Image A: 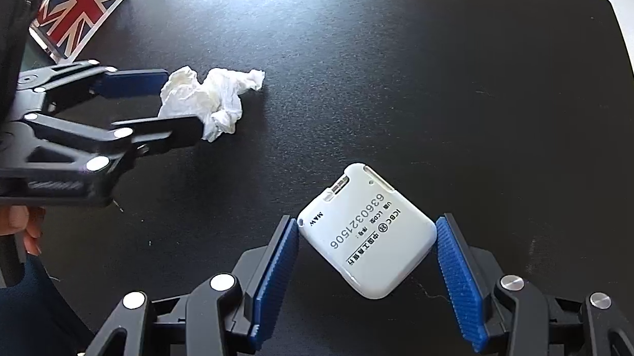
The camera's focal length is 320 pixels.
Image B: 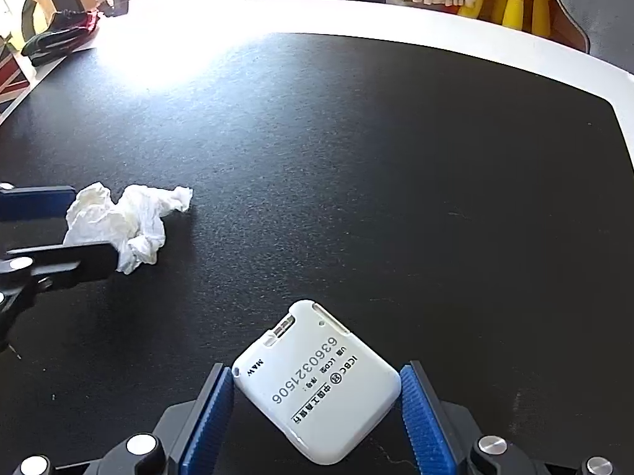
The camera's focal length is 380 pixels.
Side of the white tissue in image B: left.
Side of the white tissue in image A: left.
